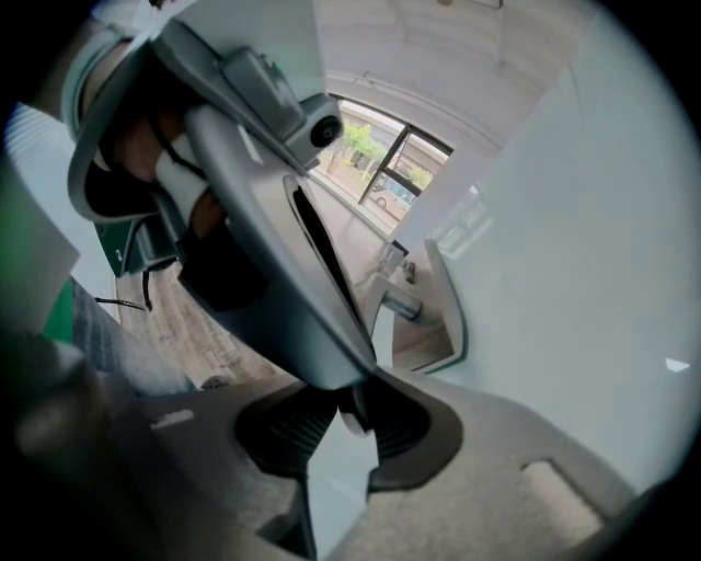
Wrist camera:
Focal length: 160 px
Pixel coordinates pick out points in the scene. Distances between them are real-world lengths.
| the point at (349, 194) distance from the point at (351, 238) | 4 feet |
| the point at (349, 194) camera range | 10 feet |
| estimated depth of the point at (325, 206) | 8 feet |
| the point at (351, 238) depth estimate | 8 feet |
| the point at (391, 144) range from camera | 8 feet |
